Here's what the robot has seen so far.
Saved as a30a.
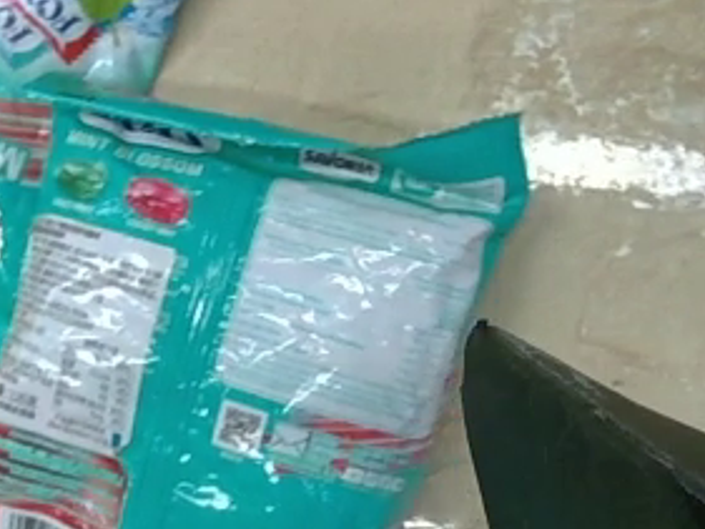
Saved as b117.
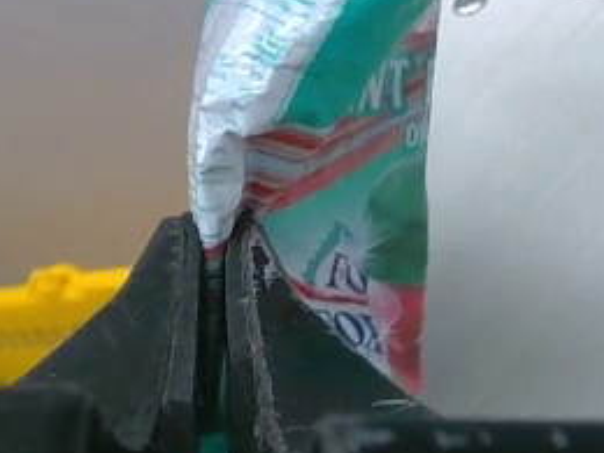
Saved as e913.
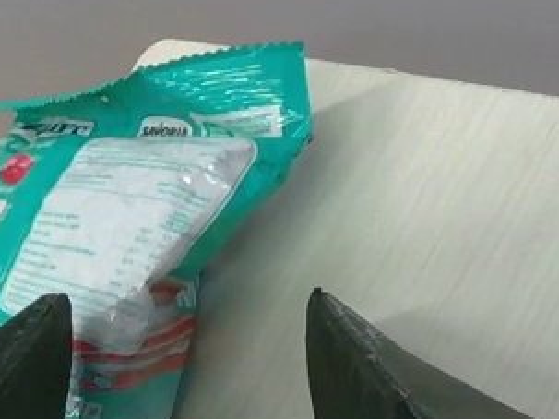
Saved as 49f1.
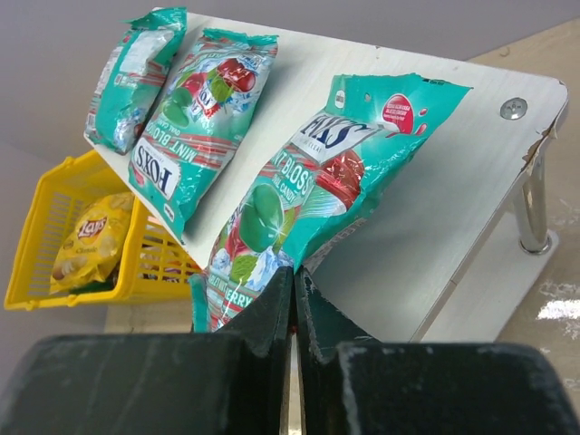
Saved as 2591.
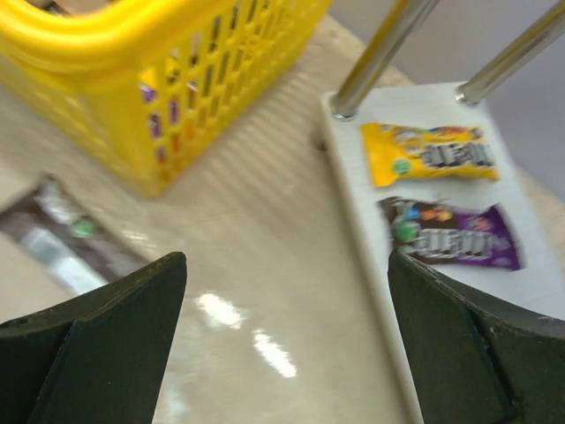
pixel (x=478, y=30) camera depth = 38 cm
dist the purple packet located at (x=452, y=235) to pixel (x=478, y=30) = 24 cm
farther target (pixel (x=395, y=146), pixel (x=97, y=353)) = pixel (x=395, y=146)
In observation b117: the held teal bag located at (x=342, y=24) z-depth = 12 cm
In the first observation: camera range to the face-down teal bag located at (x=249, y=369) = 25 cm
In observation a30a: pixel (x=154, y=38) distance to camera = 28 cm
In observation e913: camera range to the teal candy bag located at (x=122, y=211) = 16 cm
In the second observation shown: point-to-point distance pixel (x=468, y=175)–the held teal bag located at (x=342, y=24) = 17 cm
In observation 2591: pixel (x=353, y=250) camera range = 36 cm
